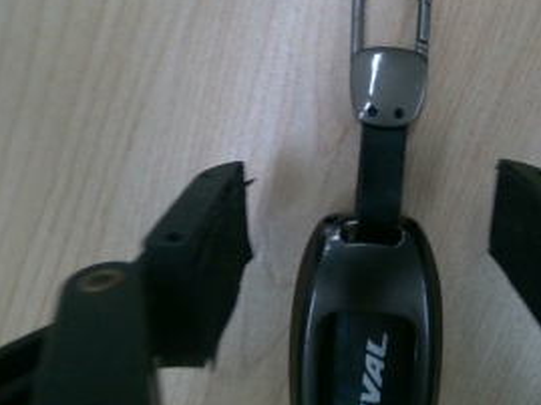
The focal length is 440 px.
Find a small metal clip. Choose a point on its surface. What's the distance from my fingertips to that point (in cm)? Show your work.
Where the fingertips would meet: at (363, 196), depth: about 11.4 cm
Small metal clip: at (389, 69), depth: about 11.3 cm
Forward = object depth - fingertip depth = 11.3 - 11.4 = -0.1 cm
Right of the fingertips: about 0.7 cm
Down from the fingertips: about -3.3 cm
Straight-line distance = sqrt(forward^2 + right^2 + down^2) = sqrt((-0.1)^2 + 0.7^2 + (-3.3)^2) = 3.4 cm
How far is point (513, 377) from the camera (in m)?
0.129
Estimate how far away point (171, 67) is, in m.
0.127
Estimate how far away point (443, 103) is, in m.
0.123
